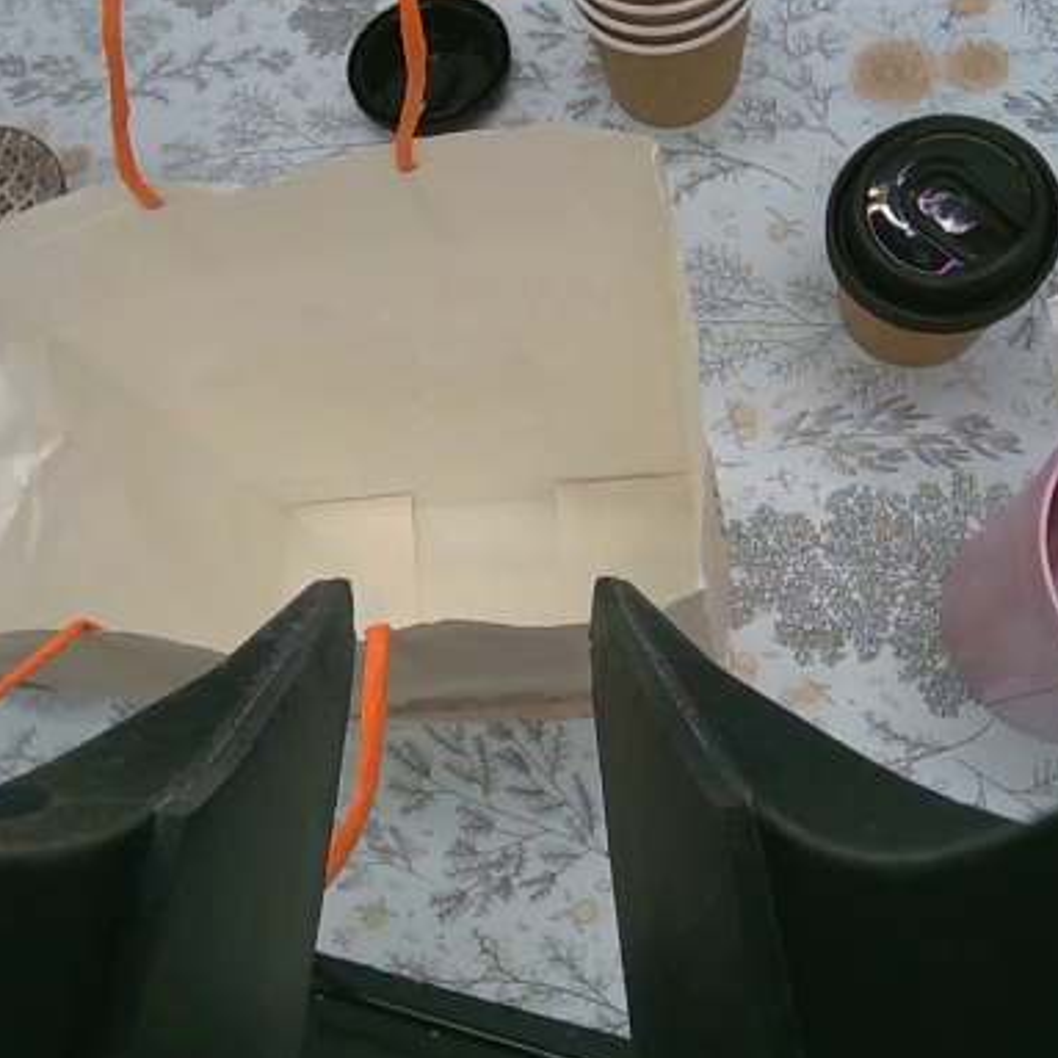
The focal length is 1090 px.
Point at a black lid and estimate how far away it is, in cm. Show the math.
Pixel: (948, 216)
Opposite edges: (946, 117), (946, 330)
Span in pixels = 330 − 117 = 213 px
Actual span ≈ 8.5 cm
Distance = focal length × actual span ÷ span in pixels = 1090 × 8.5 ÷ 213 = 43.5 cm
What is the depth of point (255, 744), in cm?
8.9
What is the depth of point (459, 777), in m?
0.50
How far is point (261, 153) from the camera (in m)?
0.62
